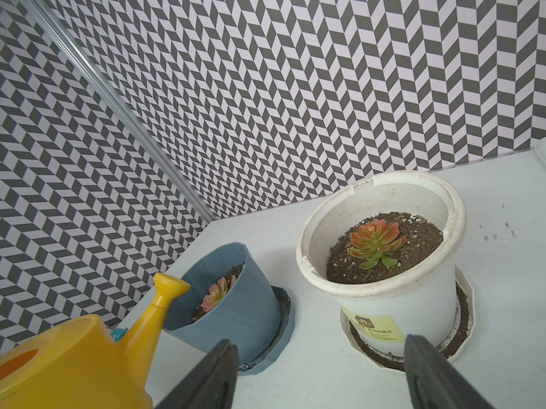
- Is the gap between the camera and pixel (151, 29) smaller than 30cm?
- No.
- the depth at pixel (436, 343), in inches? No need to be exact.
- Around 8in.
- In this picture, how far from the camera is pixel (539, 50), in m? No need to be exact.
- Around 0.29m.
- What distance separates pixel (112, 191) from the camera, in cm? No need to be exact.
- Around 76cm.
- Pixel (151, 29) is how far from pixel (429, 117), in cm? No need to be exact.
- Around 63cm.
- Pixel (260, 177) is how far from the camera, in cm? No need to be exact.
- Around 70cm.
